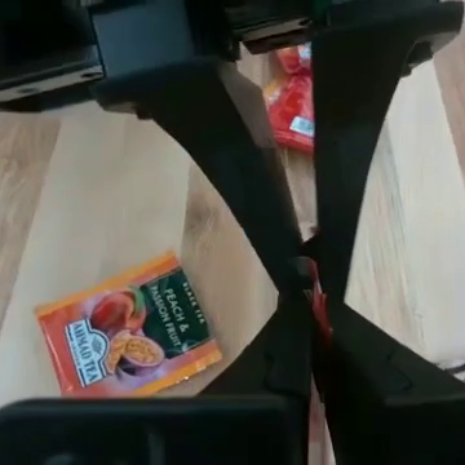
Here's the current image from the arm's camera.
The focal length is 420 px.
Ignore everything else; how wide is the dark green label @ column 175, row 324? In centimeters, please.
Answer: 2.9
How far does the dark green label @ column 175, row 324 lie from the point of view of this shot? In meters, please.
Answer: 0.211
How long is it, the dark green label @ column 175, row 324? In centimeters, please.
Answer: 4.1
